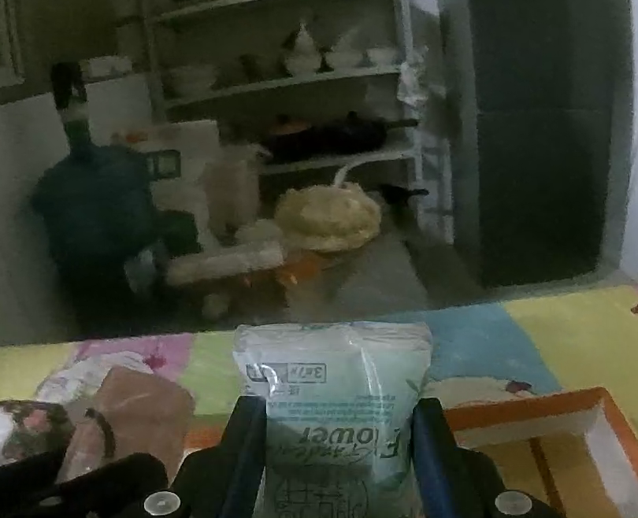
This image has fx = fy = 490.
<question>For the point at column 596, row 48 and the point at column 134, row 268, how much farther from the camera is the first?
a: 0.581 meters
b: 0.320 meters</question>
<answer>a</answer>
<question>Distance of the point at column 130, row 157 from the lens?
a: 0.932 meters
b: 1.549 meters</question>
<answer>a</answer>
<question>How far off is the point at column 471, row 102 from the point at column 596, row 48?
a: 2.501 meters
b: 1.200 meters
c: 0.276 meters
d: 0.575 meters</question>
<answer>d</answer>
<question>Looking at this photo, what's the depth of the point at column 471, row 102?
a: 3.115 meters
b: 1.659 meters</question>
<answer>b</answer>
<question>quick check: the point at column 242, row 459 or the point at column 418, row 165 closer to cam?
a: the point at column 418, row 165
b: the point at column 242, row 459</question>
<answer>b</answer>
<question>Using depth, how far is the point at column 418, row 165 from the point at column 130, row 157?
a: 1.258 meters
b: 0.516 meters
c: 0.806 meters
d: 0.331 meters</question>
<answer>a</answer>
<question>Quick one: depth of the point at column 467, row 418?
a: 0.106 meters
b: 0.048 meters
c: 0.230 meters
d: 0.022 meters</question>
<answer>c</answer>
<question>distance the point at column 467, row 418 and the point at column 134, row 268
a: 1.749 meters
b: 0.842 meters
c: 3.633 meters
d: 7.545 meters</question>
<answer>b</answer>
